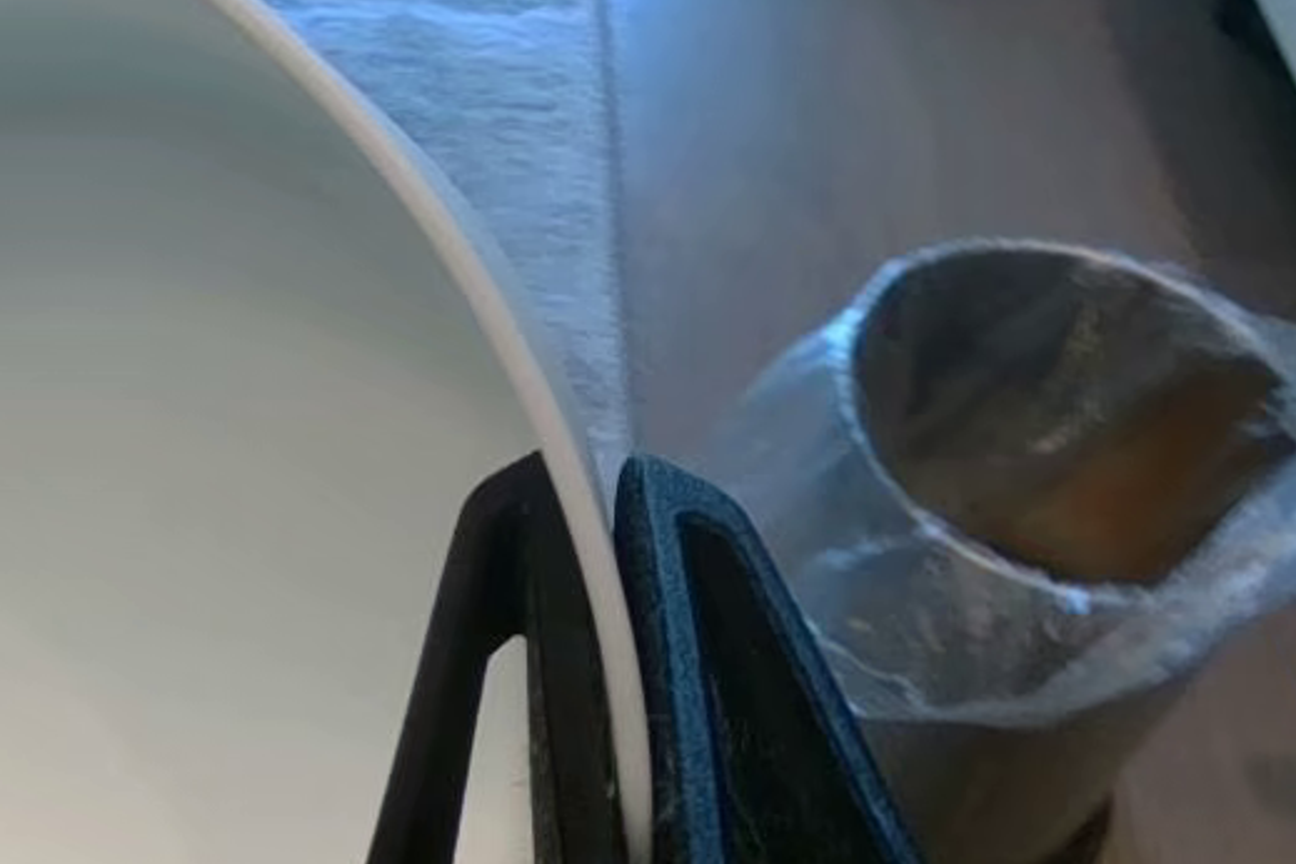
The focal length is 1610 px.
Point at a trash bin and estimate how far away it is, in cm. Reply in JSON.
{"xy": [1050, 463], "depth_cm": 78.1}
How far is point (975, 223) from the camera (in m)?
1.20
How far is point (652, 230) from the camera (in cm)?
118.2
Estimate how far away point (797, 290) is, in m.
1.15
